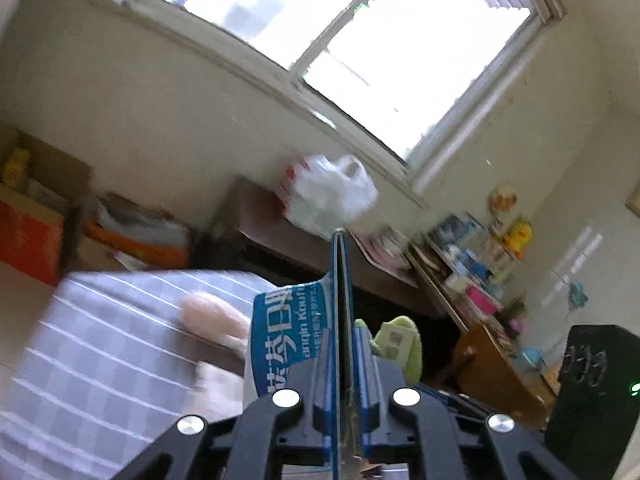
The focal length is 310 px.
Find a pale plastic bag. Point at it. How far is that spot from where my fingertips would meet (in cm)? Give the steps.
Where the fingertips would meet: at (341, 340), depth ≈ 13.1 cm
Pale plastic bag: at (323, 195), depth ≈ 95.2 cm
Ahead = object depth - fingertip depth = 95.2 - 13.1 = 82.1 cm
Right of the fingertips ≈ -5.8 cm
Down from the fingertips ≈ -23.7 cm
Distance = sqrt(ahead^2 + right^2 + down^2) = sqrt(82.1^2 + (-5.8)^2 + (-23.7)^2) = 85.6 cm
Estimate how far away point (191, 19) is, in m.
0.728
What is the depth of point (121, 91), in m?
0.689
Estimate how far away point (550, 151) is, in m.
1.430
